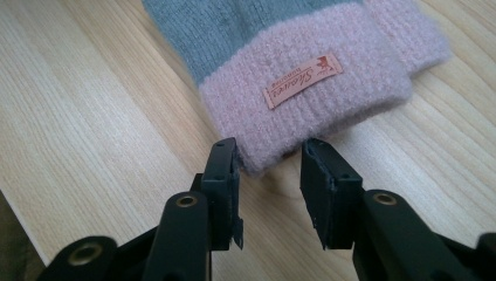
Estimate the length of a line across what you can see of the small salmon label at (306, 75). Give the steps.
Real size ≈ 3.2 cm
Edge pixels: (265, 98), (336, 60)
Apparent size = √((336 - 265)² + (98 - 60)²) = 81 px
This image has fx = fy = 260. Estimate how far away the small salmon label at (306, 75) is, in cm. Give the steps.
Depth = focal length · real size / apparent size = 260 · 3.2 / 81 = 10.3 cm
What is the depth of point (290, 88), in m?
0.104
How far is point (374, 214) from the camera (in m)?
0.061
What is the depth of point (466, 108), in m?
0.132
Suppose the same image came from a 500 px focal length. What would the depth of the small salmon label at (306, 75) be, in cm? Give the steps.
Depth = focal length · real size / apparent size = 500 · 3.2 / 81 = 19.8 cm
